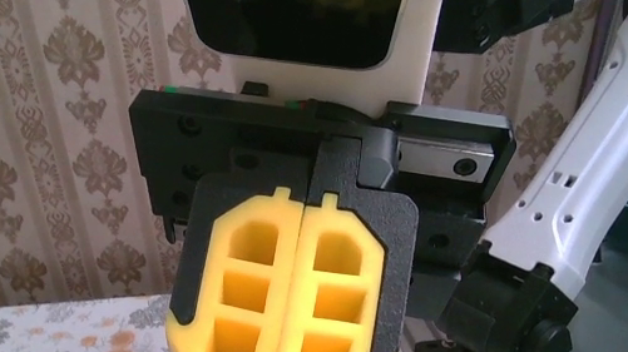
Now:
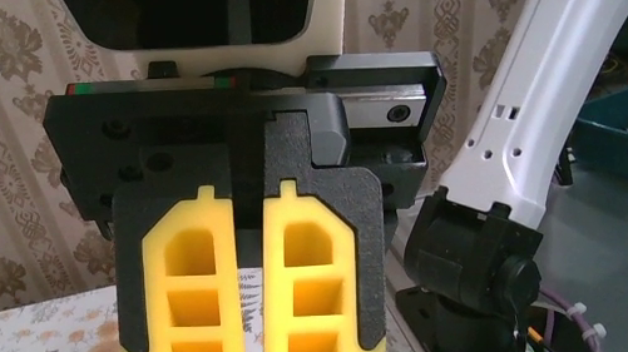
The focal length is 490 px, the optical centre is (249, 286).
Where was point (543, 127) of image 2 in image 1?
[592, 197]
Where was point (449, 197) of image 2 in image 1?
[492, 252]
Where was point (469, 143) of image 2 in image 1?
[520, 204]
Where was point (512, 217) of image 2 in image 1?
[553, 280]
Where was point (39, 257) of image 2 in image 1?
[62, 258]
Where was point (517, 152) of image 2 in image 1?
[568, 218]
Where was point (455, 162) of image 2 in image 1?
[503, 219]
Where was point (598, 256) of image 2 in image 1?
[624, 336]
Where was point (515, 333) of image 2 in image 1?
out of view
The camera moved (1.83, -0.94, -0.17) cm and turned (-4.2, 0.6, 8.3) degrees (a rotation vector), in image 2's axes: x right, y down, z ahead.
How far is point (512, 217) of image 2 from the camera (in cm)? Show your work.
Same point in image 1: (553, 280)
Lens distortion: small
With the camera's turn undone = (553, 280) rotated by (4.2, -0.6, -8.3) degrees = (541, 201)
Shift in x = 541 - 512 = 29 px
Pixels from centre = 541 - 249 = 292 px
Depth = (focal length * move right - pixels from centre * move ahead) / shift = (490 * 1.83 - 292 * (-0.17)) / 29 = (896.7 - (-49.64)) / 29 = 946.34 / 29 = 32.6 cm
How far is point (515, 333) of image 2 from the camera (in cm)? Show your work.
Same point in image 1: out of view, so can't triangulate
Depth by eye: about 38.8 cm
